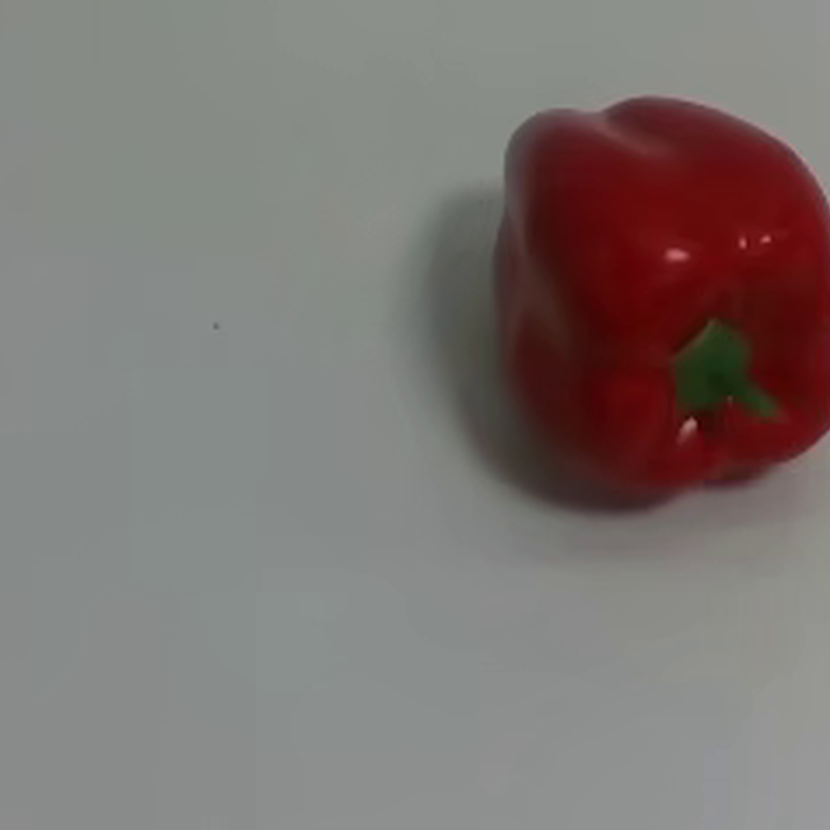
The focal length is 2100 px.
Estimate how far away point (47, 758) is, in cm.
41.3
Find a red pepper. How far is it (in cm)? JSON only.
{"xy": [670, 278], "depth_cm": 41.9}
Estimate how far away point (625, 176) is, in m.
0.43
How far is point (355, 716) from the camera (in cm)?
42.0
